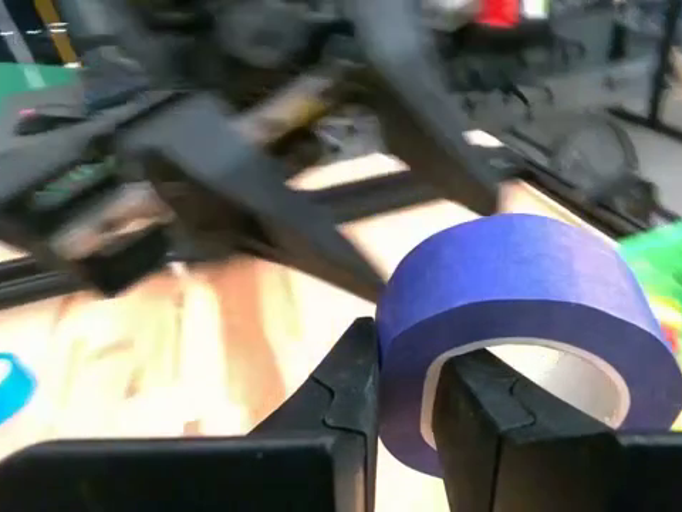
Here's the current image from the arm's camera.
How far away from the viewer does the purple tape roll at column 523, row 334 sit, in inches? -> ~2.9 inches
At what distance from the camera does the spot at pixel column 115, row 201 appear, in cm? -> ~14.8 centimetres
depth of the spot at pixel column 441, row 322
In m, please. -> ~0.073 metres
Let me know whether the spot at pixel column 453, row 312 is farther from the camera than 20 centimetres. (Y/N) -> N
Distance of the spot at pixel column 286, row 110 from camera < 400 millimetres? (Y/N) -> Y
